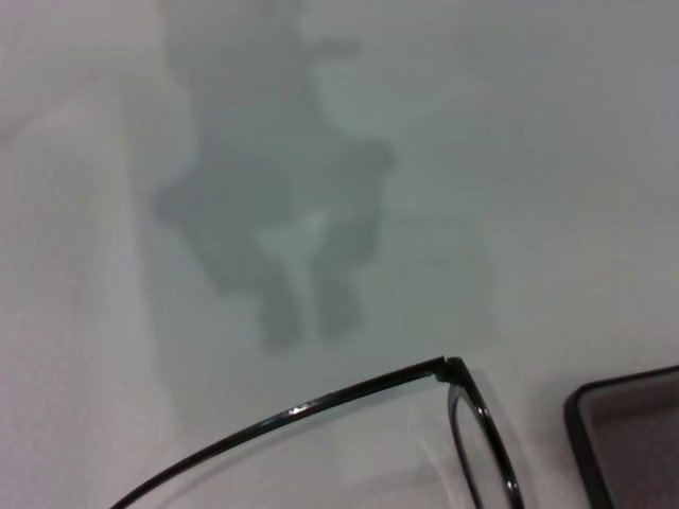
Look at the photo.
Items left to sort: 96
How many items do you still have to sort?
96 items
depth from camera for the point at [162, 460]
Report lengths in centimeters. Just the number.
23.6
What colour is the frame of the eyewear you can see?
Black
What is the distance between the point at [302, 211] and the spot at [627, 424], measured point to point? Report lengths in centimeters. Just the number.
15.1
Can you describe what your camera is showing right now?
I see part of a pair of glasses and the corner of a dark, rimmed object on a pale, shiny surface with a blurry dark reflection or shadow on it.
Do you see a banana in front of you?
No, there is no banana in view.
